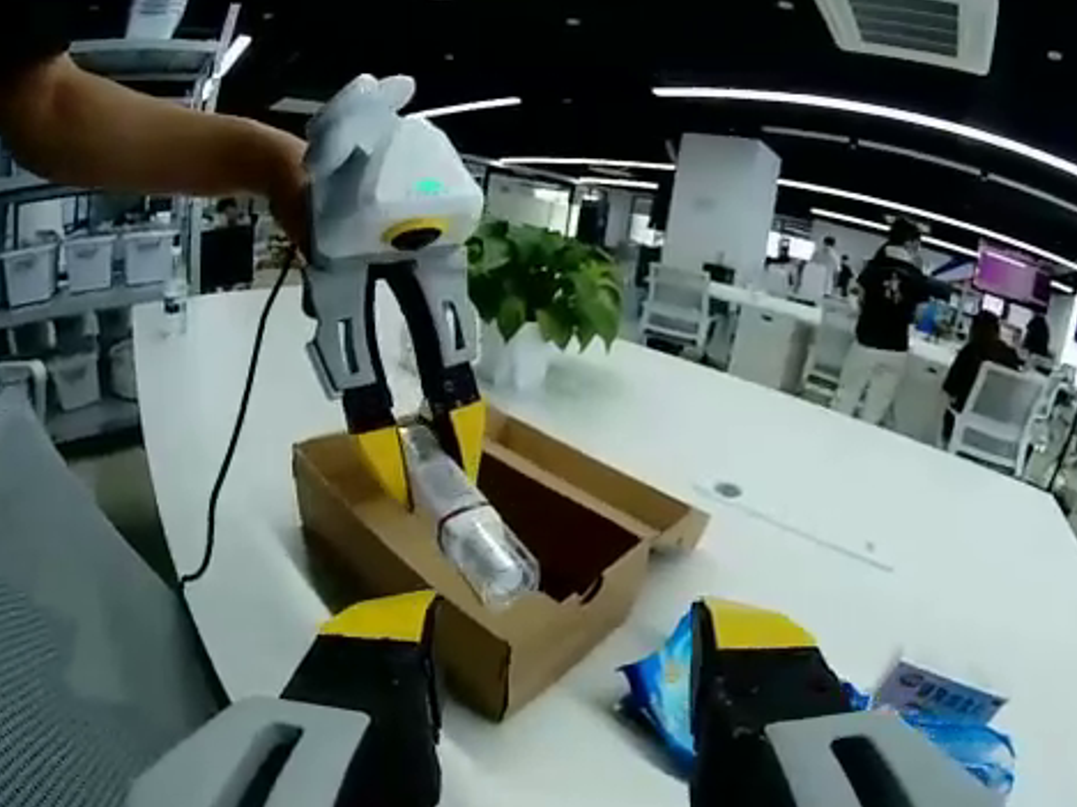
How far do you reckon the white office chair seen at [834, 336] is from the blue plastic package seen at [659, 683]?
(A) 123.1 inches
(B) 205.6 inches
A
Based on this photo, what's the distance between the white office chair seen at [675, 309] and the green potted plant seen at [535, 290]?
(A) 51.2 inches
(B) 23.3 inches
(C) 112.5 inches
C
